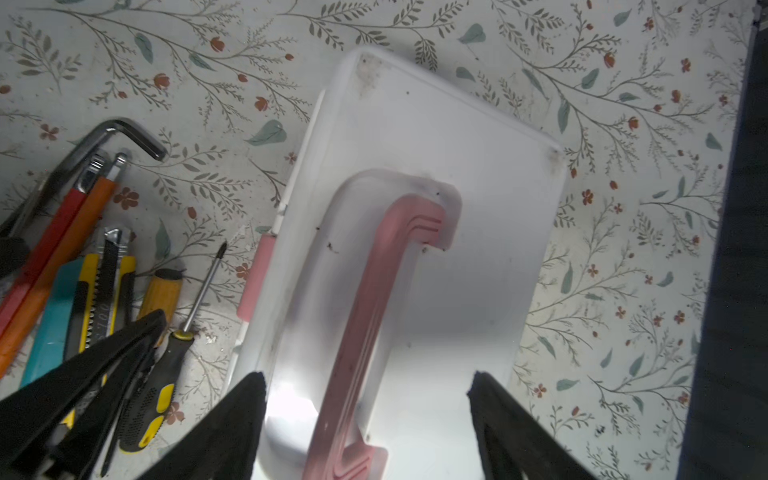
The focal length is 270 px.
With respect to the fingers, the screwdriver at (x=148, y=405) is located on the left.
For the TCP to aim directly at the pink latch at (x=412, y=222), the required in-plane correction is 0.02 metres to the right and 0.04 metres up.
In the tool frame, the up-or-down offset from the tool line to the screwdriver at (x=148, y=405) is 0.11 metres down.
